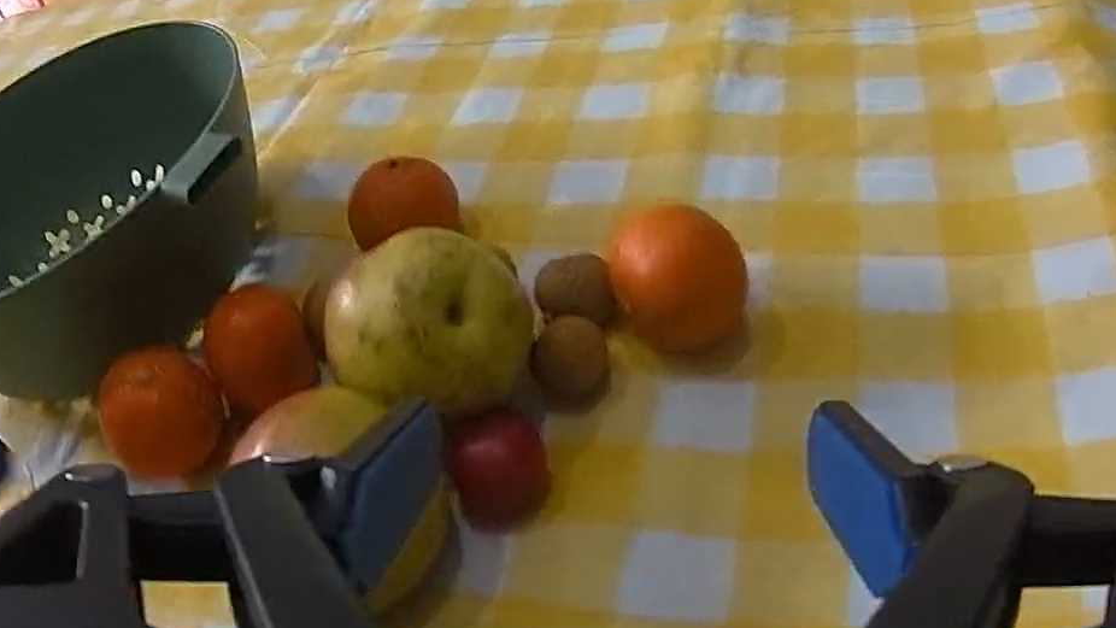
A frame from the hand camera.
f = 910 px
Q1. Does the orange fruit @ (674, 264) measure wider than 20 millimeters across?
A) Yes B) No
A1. A) Yes

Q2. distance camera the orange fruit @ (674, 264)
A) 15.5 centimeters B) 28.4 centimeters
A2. B) 28.4 centimeters

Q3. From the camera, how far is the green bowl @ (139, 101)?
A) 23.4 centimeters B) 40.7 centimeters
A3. B) 40.7 centimeters

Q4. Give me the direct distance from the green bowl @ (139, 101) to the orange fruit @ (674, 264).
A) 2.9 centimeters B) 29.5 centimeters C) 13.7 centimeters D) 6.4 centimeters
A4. B) 29.5 centimeters

